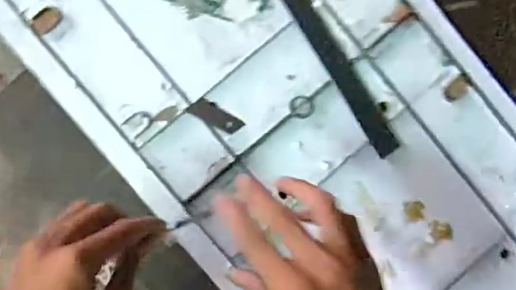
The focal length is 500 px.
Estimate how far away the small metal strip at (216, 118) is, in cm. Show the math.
Edges: (193, 103), (237, 131)
Actual size ≈ 4.9 cm
Size in pixels = √((237 − 193)² + (131 − 103)²) = 52 px
Distance from the camera = focal length × actual size / size in pixels = 500 × 4.9 / 52 = 47.1 cm
